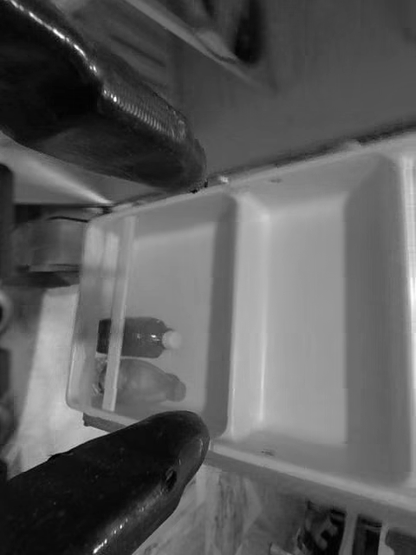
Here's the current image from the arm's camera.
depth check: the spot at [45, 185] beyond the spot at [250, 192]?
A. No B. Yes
B. Yes
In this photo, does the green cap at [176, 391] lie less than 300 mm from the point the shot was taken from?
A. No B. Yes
A. No
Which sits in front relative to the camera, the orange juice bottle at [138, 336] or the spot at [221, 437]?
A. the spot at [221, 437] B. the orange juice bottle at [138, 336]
A. the spot at [221, 437]
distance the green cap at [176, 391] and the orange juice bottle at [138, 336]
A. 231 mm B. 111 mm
B. 111 mm
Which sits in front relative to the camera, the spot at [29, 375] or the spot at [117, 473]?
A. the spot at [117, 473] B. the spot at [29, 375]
A. the spot at [117, 473]
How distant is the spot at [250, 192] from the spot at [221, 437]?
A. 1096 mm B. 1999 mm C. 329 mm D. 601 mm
C. 329 mm
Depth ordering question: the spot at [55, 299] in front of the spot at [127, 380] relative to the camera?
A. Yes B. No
B. No
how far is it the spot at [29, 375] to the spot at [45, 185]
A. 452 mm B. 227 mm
A. 452 mm
